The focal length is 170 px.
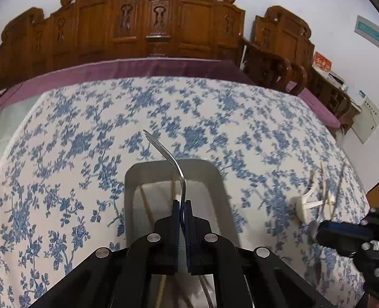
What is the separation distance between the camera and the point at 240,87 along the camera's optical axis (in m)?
0.532

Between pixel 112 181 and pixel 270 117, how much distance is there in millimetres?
440

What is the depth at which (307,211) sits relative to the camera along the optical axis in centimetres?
25.4

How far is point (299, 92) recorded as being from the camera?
699mm

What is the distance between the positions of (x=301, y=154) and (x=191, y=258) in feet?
1.364

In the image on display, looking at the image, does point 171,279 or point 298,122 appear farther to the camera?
point 298,122

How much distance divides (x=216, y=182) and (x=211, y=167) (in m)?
0.021

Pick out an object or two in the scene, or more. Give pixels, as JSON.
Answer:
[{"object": "metal fork", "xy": [167, 155]}, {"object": "grey tray", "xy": [131, 196]}]

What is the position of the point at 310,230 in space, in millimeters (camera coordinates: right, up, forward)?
(233, -138, 228)

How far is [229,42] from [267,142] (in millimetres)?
1000

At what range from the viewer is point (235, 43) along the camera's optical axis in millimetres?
984

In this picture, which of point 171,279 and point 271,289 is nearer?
point 271,289

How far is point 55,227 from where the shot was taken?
0.553 ft

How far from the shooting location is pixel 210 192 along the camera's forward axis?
0.248m

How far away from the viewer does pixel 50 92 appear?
0.384 metres

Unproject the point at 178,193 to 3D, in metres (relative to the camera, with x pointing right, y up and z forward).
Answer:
(-0.016, -0.058, 0.241)

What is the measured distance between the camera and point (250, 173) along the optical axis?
29.2 centimetres

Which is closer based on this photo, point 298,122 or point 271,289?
point 271,289
